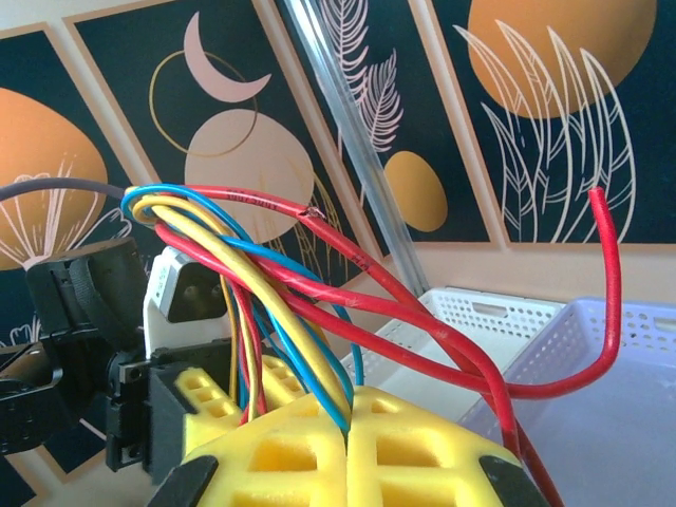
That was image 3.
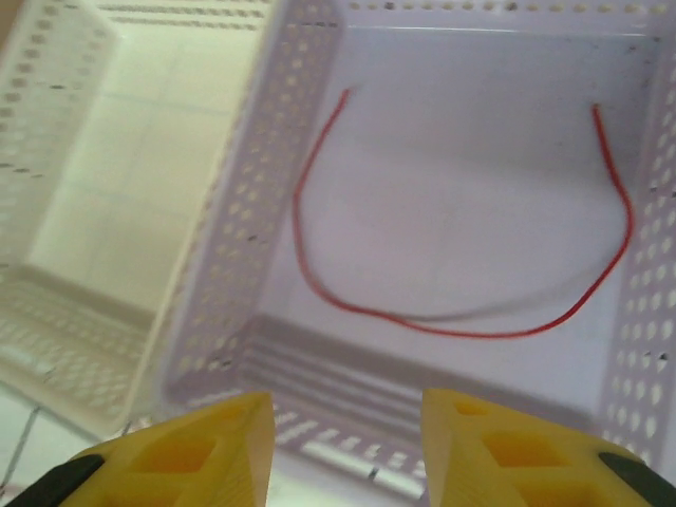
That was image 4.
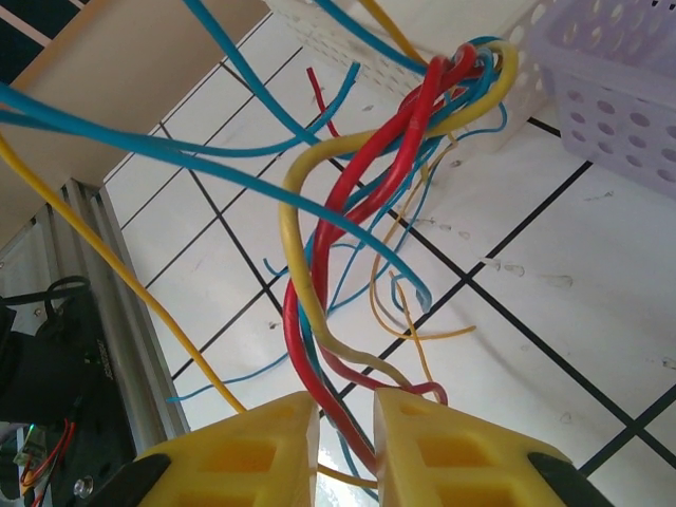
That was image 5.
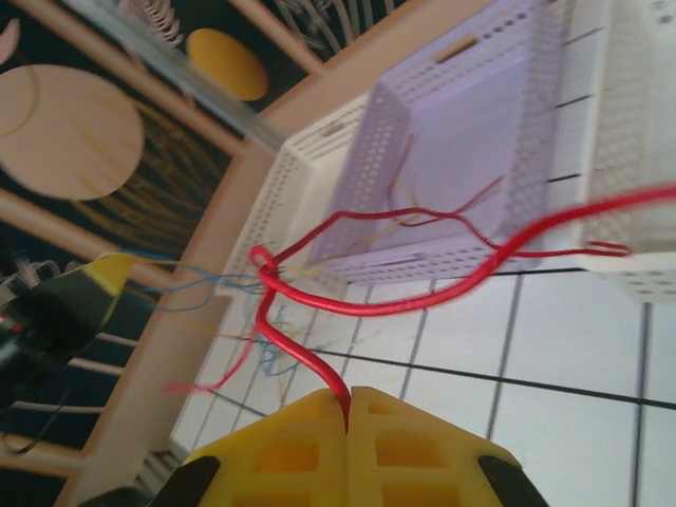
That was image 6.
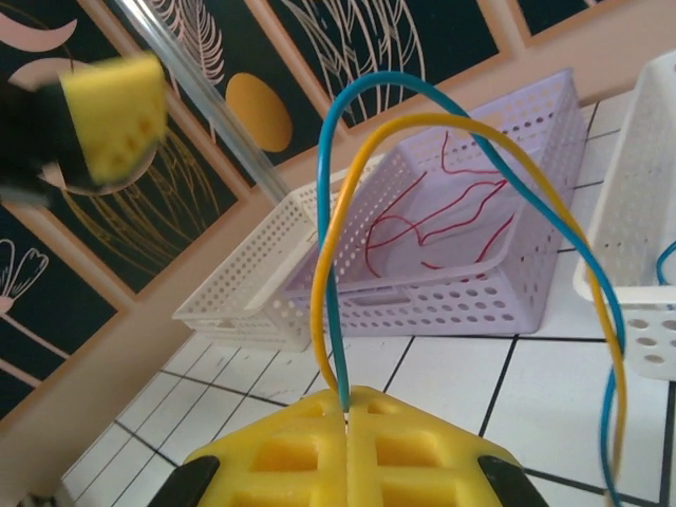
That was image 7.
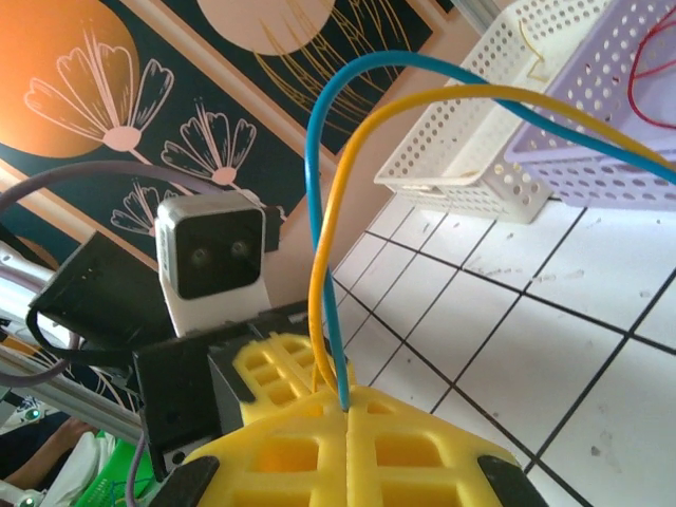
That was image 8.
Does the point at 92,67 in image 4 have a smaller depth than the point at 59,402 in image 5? no
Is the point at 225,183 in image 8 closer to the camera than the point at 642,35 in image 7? no
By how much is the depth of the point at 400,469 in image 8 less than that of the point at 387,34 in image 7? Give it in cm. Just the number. 57.5
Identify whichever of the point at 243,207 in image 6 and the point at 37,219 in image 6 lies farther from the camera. point at 243,207 in image 6
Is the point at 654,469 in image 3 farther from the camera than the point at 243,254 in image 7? no
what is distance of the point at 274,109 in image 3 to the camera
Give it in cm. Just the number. 80.7
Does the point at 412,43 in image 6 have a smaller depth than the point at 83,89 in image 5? no
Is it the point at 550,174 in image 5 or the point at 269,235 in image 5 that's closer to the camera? point at 550,174 in image 5
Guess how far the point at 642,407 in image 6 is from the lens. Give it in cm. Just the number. 26.7
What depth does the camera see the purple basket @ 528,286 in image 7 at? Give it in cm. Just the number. 30.7
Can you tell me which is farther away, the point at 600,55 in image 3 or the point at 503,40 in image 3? point at 503,40 in image 3
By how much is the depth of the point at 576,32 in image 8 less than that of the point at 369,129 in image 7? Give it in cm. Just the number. 21.9
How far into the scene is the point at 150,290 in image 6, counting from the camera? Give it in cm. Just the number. 82.6
